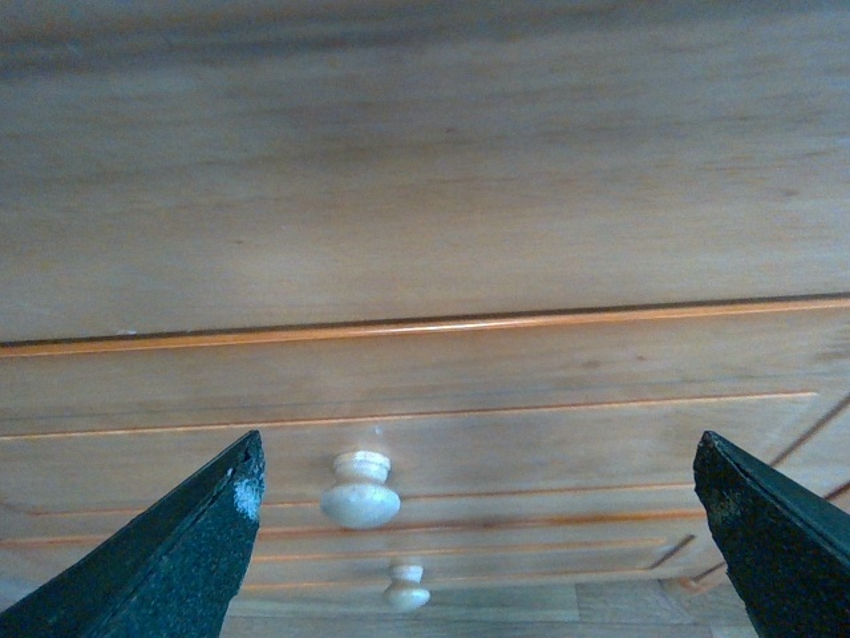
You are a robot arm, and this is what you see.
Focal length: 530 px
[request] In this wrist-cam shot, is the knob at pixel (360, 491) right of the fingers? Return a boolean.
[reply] false
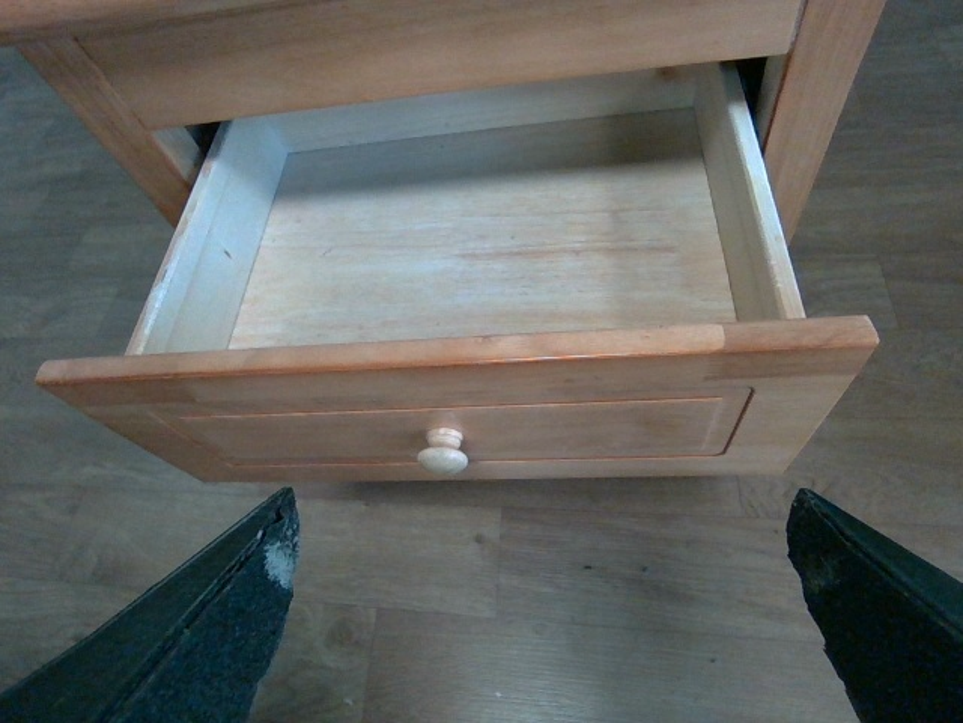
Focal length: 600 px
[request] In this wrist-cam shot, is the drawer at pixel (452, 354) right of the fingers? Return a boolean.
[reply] false
